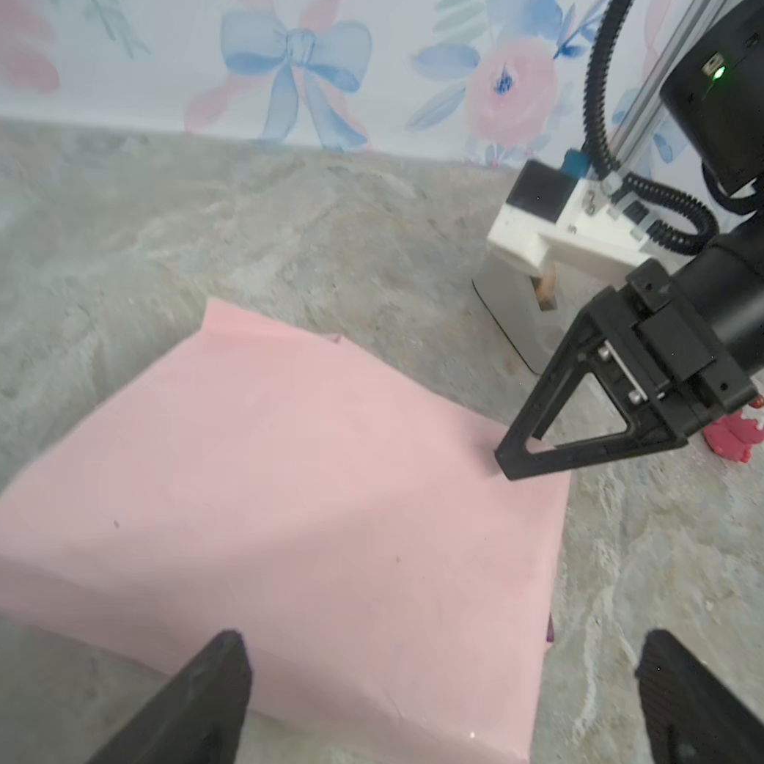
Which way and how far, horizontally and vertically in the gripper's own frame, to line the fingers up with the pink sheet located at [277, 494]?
Move the gripper 70 millimetres left and 44 millimetres down.
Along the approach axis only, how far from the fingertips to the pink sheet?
94 millimetres from the fingertips.
